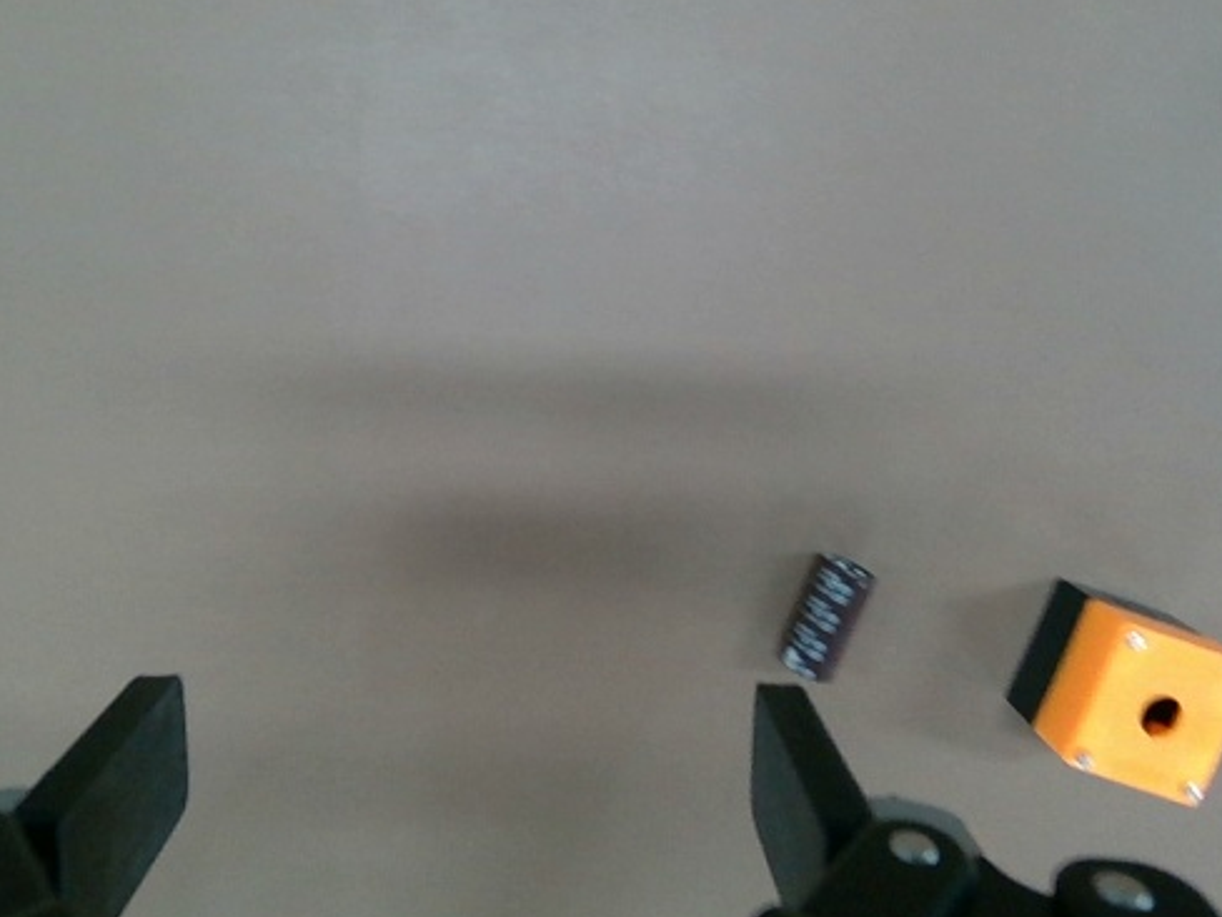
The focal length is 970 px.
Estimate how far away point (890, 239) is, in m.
0.495
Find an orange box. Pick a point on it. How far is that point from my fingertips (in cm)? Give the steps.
Where the fingertips would meet: pixel (478, 707), depth ~ 16.4 cm
Orange box: pixel (1138, 692), depth ~ 46.4 cm
Forward = object depth - fingertip depth = 46.4 - 16.4 = 30.0 cm
Right of the fingertips ~ 29.9 cm
Down from the fingertips ~ 10.4 cm
Straight-line distance = sqrt(forward**2 + right**2 + down**2) = sqrt(30.0**2 + 29.9**2 + 10.4**2) = 43.6 cm
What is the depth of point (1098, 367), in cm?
50.5
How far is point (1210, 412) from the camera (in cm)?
50.9
